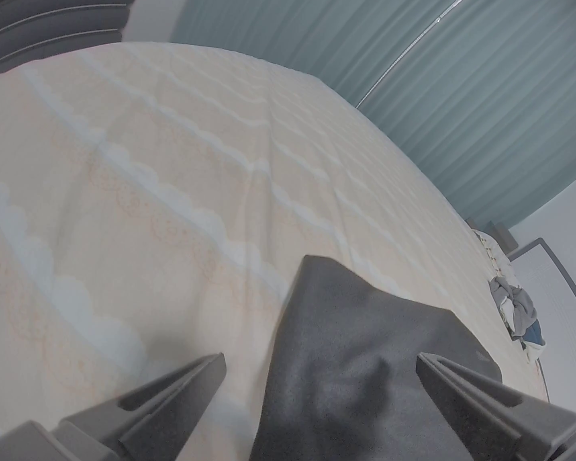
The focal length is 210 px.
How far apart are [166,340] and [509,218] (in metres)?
2.316

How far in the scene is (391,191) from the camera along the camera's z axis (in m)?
0.376

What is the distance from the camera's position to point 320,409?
0.238 ft

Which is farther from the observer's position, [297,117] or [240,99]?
[297,117]

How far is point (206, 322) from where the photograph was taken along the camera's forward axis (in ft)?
0.288

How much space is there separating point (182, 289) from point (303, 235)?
0.310 feet

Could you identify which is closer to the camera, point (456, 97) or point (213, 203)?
point (213, 203)

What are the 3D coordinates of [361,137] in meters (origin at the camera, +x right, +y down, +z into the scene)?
(0.200, -0.268, 0.547)

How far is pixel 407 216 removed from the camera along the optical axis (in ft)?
1.121

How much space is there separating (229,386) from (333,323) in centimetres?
6.4

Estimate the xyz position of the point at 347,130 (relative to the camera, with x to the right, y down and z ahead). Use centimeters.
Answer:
(14.1, -25.3, 49.0)

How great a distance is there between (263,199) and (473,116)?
1.687 meters

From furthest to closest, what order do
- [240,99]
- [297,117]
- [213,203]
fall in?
[297,117], [240,99], [213,203]

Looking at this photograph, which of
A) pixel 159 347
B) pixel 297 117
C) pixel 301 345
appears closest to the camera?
pixel 159 347

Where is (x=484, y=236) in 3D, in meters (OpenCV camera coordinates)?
(1.381, 0.001, 1.089)

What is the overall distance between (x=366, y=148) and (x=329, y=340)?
1.647ft

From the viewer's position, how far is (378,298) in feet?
0.444

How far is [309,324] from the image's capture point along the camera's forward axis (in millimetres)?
102

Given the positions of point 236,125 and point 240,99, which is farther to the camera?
point 240,99

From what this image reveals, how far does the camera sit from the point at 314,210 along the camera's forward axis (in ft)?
0.617

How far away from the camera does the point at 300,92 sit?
50.1cm

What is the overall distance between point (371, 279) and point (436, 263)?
21.1 centimetres

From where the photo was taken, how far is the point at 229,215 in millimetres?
133
